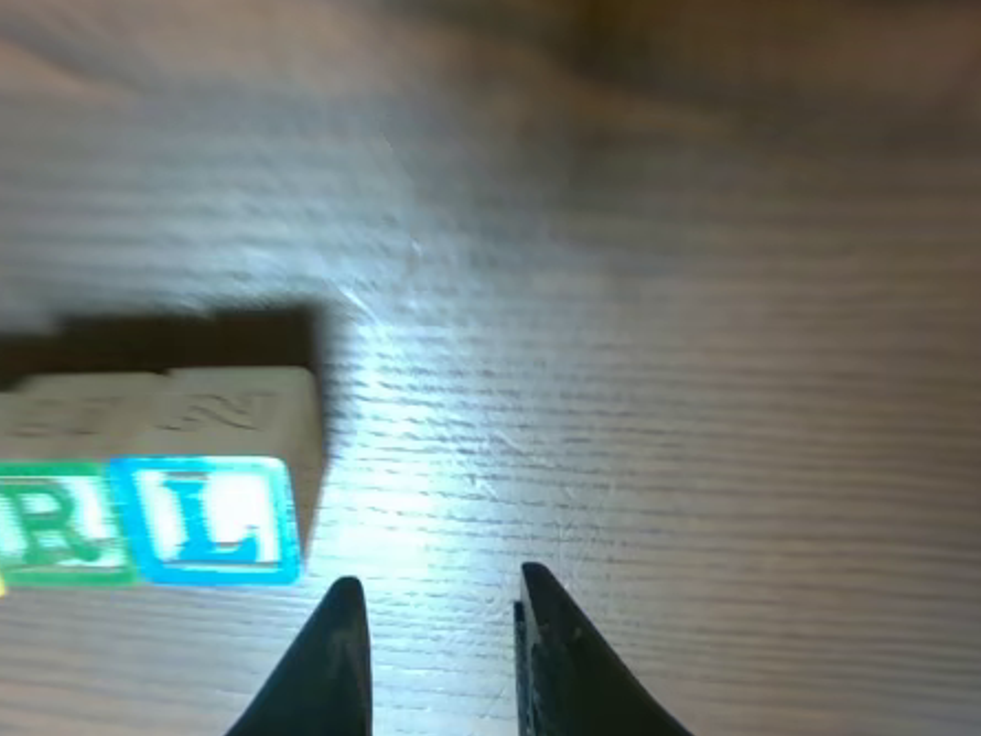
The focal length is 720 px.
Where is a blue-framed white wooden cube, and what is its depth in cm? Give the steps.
Position in the image: (203, 503)
Edges: (124, 520), (296, 520)
Apparent size = 296 - 124 = 172 px
Real size: about 3.1 cm
Depth = focal length * real size / apparent size = 720 * 3.1 / 172 = 13.0 cm
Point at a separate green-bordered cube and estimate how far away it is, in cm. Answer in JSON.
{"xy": [42, 503], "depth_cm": 12.7}
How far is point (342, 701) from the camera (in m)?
0.07
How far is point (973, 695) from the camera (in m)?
0.18
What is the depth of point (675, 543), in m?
0.17
